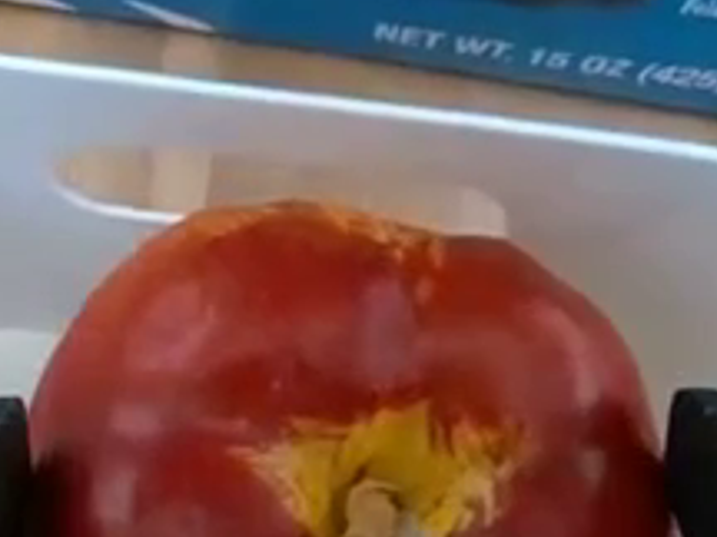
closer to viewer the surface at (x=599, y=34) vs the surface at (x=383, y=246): surface at (x=383, y=246)
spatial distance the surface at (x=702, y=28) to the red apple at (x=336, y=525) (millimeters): 131
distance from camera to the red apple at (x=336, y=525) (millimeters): 88
